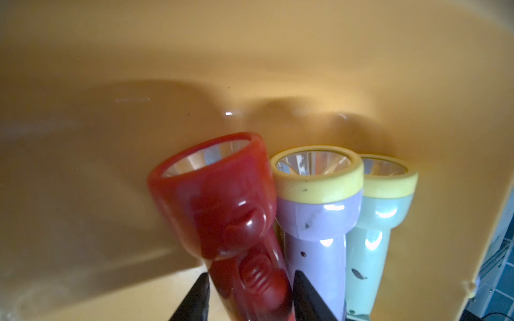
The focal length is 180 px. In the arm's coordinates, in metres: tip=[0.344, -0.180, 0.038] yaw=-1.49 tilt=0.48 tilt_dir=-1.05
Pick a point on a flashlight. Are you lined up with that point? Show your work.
Flashlight: at (329, 202)
Where the gripper would land: (251, 273)
Error right in the picture ≈ 0.026 m
Error up in the picture ≈ 0.042 m
Picture right, in the arm's axes = (cos(yaw), sin(yaw)) = (cos(-1.49), sin(-1.49)) = (0.081, -0.997)
Picture up, in the arm's axes = (-sin(yaw), cos(yaw)) = (0.997, 0.081)
Move = error right · picture right + error up · picture up = 0.026 · (0.081, -0.997) + 0.042 · (0.997, 0.081) = (0.044, -0.023) m
Target = tip + move = (0.344, -0.180) + (0.044, -0.023) = (0.388, -0.203) m
Length of the move = √(0.044² + (-0.023)²) = 0.050 m
Lined up (within 0.02 m)? 0.050 ≥ 0.02, so no
